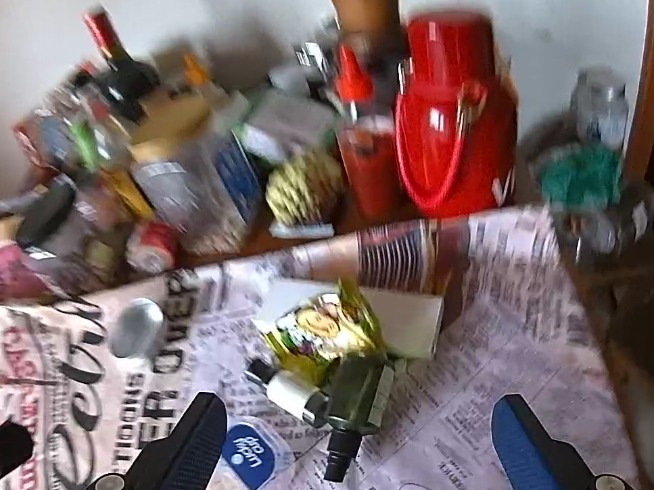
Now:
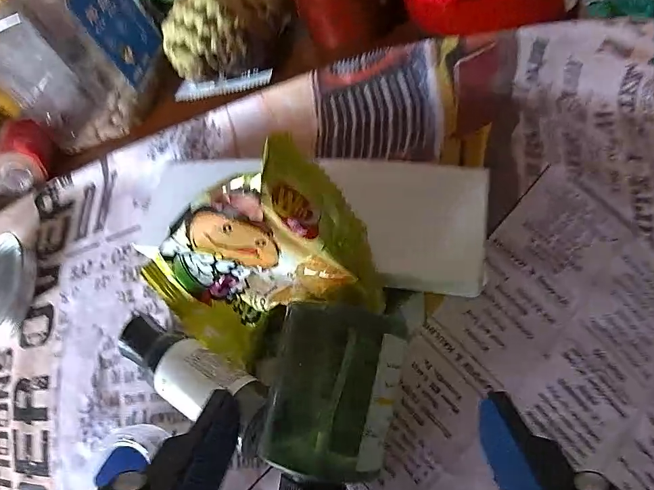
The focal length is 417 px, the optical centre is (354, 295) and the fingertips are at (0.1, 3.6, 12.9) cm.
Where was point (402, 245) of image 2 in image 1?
[396, 332]
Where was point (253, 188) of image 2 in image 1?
[333, 302]
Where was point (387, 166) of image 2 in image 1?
[392, 294]
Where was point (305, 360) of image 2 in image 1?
[348, 381]
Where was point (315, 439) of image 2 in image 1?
[349, 413]
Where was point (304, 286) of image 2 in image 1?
[350, 349]
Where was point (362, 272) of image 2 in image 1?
[378, 344]
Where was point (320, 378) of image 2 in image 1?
[354, 389]
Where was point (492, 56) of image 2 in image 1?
[456, 232]
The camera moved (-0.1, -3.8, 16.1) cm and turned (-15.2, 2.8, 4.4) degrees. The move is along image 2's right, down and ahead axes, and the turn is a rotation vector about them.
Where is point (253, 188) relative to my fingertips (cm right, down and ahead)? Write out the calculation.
Same point in image 1: (333, 302)
Lens distortion: small
With the camera's turn undone = (333, 302) rotated by (15.2, -2.8, -4.4) degrees = (308, 192)
Disparity in x = 308 - 253 = 55 px
Pixels from centre = 308 - 354 = -46 px
Depth = (focal length * move right - pixels from centre * move ahead) / disparity = (417 * (-0.1) - (-46) * 16.1) / 55 = (-41.7 - (-740.6)) / 55 = 698.9 / 55 = 12.7 cm
Right of the camera: about -3.2 cm
Down from the camera: about -3.4 cm
Offset = (right, down, depth) - fingertips = (-3.2, -3.4, 12.7) - (0.1, 3.6, 12.9) = (-3.3, -7.0, -0.2) cm
Between the fingers? no
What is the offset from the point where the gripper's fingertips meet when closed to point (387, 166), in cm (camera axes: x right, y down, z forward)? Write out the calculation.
Same point in image 1: (392, 294)
Lens distortion: too large to triangulate
Depth by eye: about 15.9 cm
Right of the camera: about 1.3 cm
Down from the camera: about -5.1 cm
Offset = (right, down, depth) - fingertips = (1.3, -5.1, 15.9) - (0.1, 3.6, 12.9) = (1.2, -8.7, 3.0) cm
Between the fingers? no
